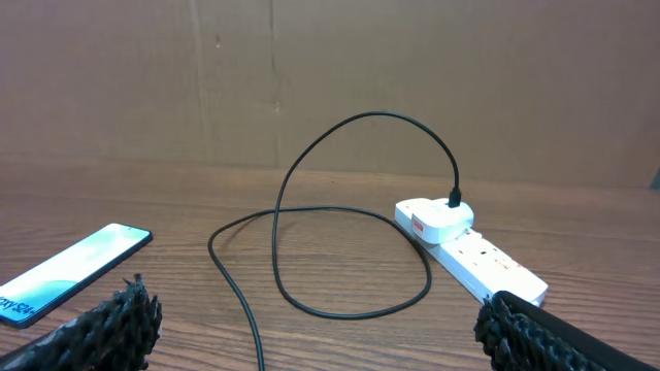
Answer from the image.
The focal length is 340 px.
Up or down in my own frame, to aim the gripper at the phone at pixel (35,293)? Down.
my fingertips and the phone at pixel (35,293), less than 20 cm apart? No.
